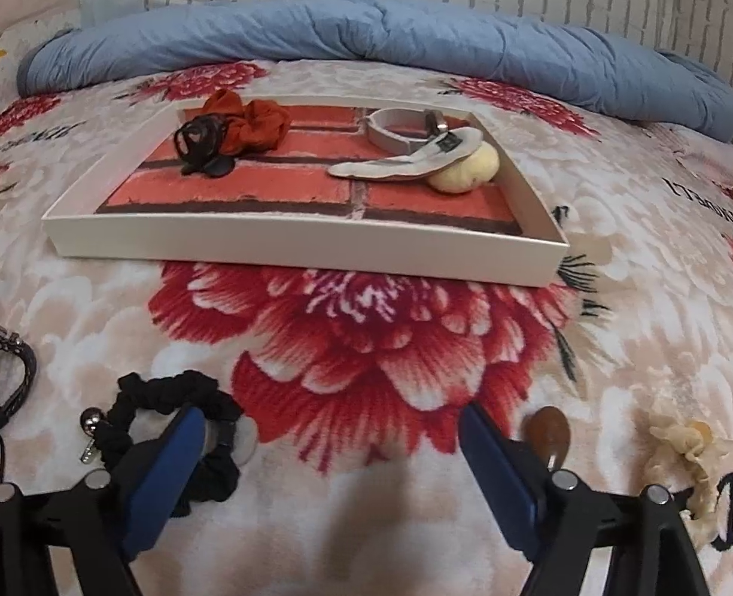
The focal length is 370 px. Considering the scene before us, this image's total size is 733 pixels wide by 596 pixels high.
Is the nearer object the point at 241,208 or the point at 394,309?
the point at 394,309

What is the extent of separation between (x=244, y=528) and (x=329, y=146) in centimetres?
30.6

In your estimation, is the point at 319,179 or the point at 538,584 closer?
the point at 538,584

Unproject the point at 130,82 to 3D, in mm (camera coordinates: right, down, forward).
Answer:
(-492, -472, 570)

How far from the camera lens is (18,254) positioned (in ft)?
0.629

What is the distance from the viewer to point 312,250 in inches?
7.58

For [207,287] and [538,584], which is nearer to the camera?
[538,584]

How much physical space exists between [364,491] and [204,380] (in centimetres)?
7.9

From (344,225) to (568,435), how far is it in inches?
5.89

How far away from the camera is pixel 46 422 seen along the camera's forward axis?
120 mm

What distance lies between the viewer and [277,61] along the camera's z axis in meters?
0.640

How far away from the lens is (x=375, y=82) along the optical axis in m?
0.516

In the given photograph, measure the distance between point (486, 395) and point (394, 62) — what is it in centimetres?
70.0

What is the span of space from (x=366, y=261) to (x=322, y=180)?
0.106m

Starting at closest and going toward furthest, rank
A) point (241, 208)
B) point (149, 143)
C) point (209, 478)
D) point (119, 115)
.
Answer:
1. point (209, 478)
2. point (241, 208)
3. point (149, 143)
4. point (119, 115)

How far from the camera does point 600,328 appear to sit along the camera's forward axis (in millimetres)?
198

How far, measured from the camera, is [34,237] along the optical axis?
20.4cm

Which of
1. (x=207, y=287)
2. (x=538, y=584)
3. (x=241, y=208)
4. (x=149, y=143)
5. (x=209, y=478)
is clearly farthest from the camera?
(x=149, y=143)

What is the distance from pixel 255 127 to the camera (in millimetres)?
281

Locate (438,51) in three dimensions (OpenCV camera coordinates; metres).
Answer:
(0.153, -0.482, 0.600)

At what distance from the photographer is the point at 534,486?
7.2 centimetres

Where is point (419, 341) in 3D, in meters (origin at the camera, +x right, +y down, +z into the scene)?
(0.026, 0.021, 0.182)

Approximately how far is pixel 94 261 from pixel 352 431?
198 mm
